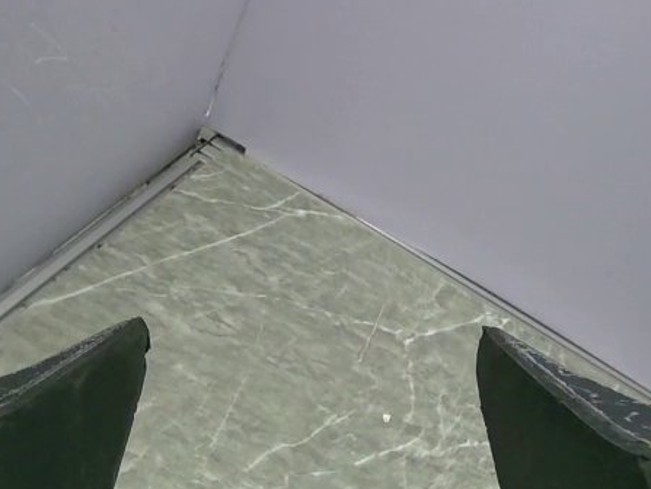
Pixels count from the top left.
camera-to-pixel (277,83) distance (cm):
74.8
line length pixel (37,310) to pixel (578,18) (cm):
60.6
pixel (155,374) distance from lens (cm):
48.0
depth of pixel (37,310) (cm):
47.8
